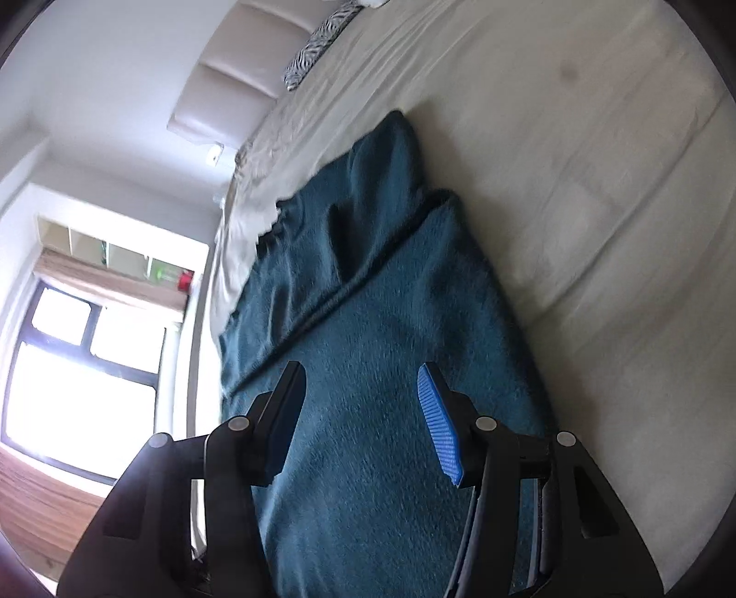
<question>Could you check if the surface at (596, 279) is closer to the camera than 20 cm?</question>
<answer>Yes</answer>
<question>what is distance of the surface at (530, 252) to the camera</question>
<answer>About 14.0 cm</answer>
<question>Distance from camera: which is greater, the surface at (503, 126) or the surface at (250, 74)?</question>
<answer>The surface at (250, 74)</answer>
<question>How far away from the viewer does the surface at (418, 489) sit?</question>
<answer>About 15.1 cm</answer>
